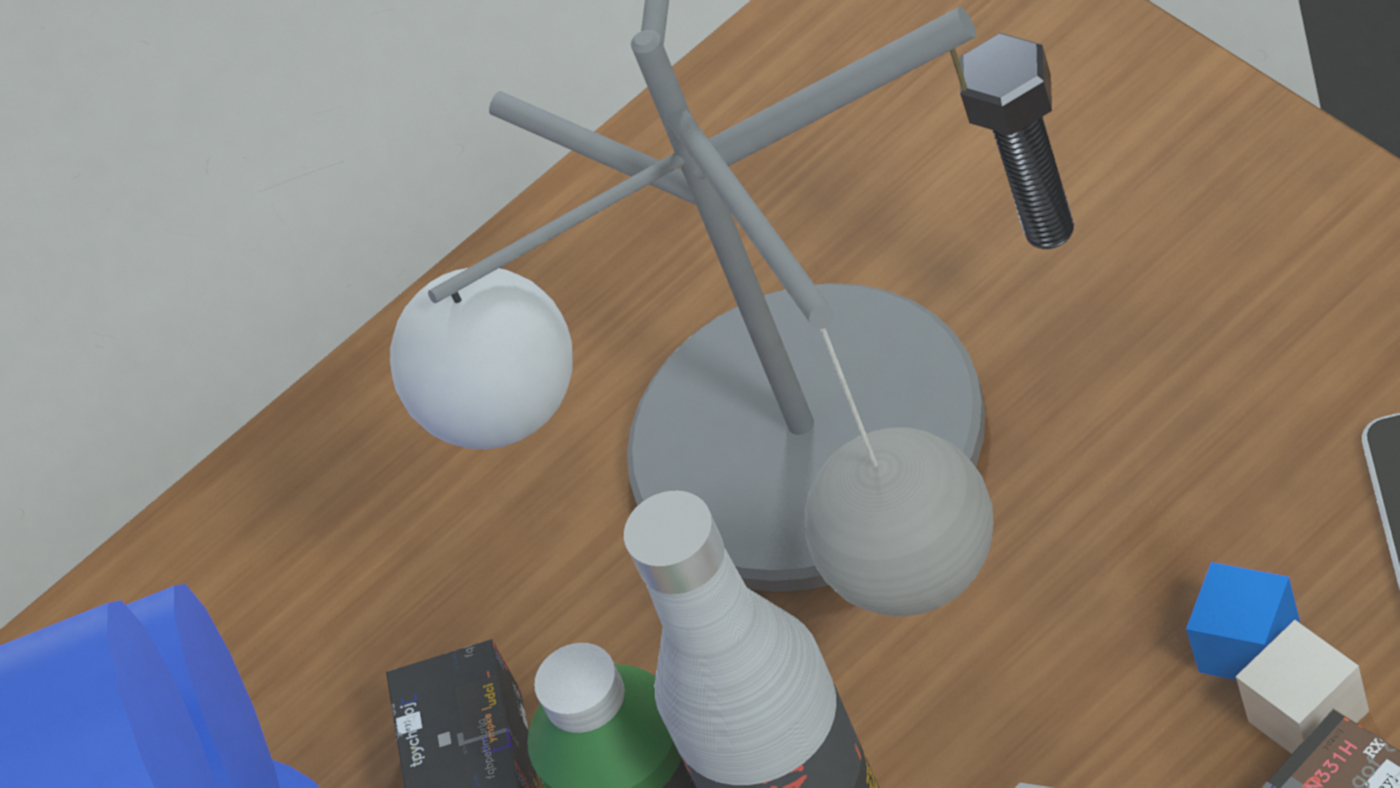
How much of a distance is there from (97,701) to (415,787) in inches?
10.50

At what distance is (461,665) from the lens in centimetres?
149.9

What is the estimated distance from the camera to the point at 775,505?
5.049ft

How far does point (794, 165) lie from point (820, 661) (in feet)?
1.239

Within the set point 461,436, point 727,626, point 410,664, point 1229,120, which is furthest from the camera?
point 1229,120

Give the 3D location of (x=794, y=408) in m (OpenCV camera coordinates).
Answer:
(0.038, 0.006, 1.543)

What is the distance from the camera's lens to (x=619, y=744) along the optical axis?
1.390 m

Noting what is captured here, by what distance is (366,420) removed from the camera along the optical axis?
164.0 cm

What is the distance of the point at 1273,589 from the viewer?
143.5 cm

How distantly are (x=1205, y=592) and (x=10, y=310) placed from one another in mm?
1339

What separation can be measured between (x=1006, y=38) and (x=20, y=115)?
142.2cm

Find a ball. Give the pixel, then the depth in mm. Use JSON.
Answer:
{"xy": [482, 361], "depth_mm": 1375}

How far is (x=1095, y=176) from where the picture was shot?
161.5 cm

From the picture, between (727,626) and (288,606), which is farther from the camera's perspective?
(288,606)

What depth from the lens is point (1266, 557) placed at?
1481mm

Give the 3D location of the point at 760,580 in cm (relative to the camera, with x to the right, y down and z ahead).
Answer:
(2.4, 7.4, 152.3)

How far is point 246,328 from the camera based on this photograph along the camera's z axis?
253.6 centimetres

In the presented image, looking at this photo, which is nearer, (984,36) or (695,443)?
(695,443)
